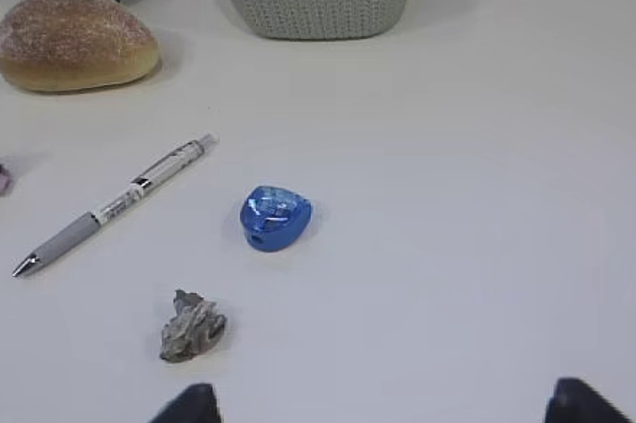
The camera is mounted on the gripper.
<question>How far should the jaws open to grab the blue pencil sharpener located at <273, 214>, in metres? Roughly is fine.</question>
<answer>About 0.04 m, judging by the image.</answer>
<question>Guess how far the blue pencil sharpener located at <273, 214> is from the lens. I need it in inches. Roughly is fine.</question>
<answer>Depth: 16 in.</answer>
